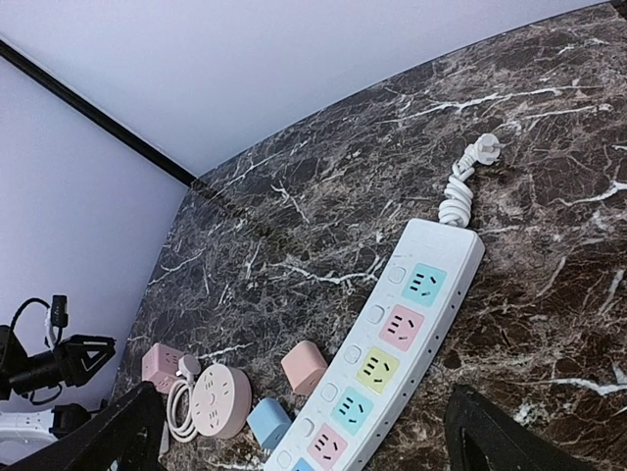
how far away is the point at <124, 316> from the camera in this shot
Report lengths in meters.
roughly 0.83 meters
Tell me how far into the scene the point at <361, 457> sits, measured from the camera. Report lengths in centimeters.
roughly 24 centimeters
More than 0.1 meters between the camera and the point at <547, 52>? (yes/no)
yes
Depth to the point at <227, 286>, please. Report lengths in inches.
roughly 22 inches
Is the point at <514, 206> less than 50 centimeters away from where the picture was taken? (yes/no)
yes
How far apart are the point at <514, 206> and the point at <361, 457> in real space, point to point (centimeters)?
roughly 27 centimeters
